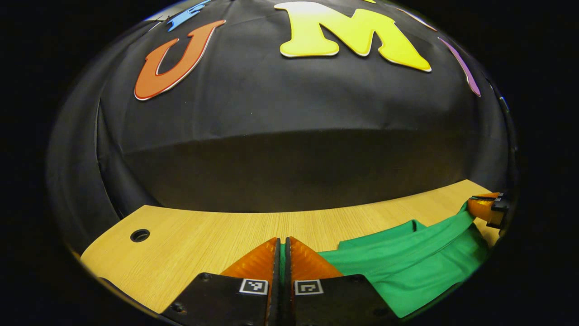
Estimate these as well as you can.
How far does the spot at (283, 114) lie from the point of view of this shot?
About 7.5 in.

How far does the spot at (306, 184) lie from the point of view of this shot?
About 9.1 in.

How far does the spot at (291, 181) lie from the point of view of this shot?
About 9.1 in.

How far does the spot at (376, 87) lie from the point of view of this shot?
About 6.8 in.

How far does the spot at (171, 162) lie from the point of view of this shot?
About 8.3 in.

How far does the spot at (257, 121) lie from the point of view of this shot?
About 7.6 in.

